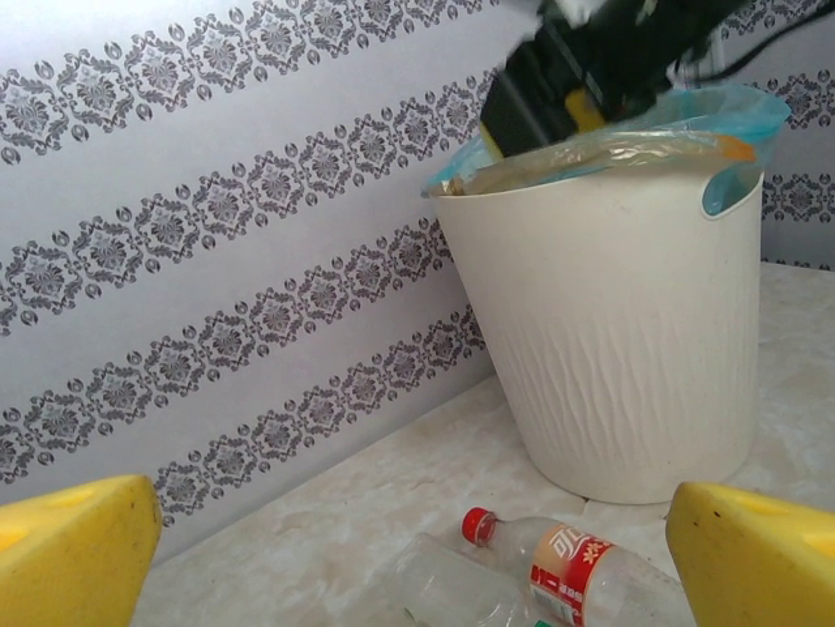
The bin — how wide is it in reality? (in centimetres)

Around 21 centimetres across.

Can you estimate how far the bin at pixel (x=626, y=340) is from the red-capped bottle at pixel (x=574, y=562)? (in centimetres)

About 16 centimetres, straight-line.

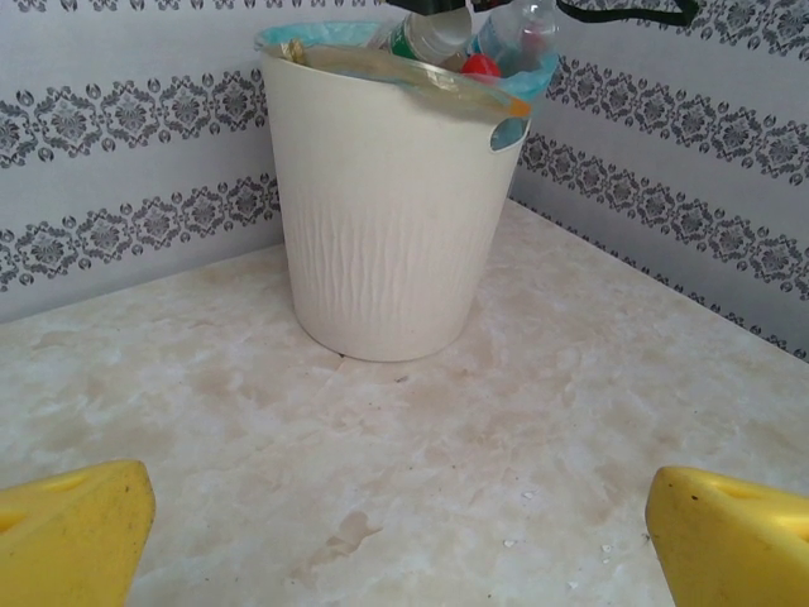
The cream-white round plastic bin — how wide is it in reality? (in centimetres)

Around 22 centimetres across.

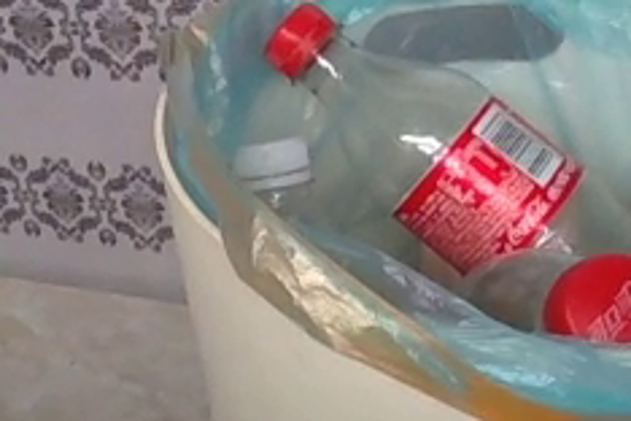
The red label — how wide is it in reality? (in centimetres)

Around 5 centimetres across.

